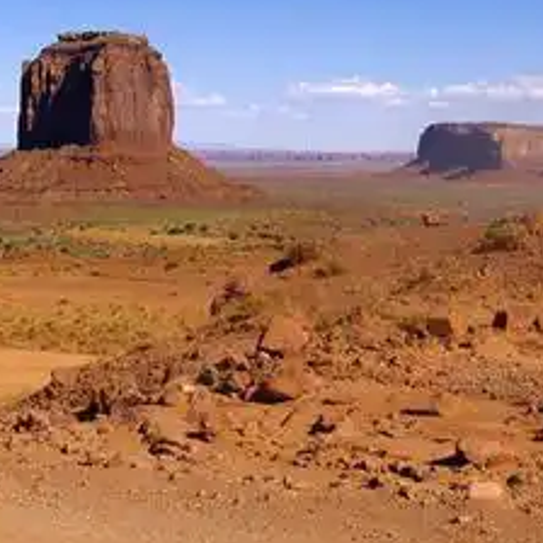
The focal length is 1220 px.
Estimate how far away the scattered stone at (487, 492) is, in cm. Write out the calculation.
Endpoints: (466, 492), (508, 492)
Actual span ≈ 36.6 cm
Span in pixels = 508 − 466 = 42 px
Depth = focal length × actual span / span in pixels = 1220 × 36.6 / 42 = 1063.1 cm
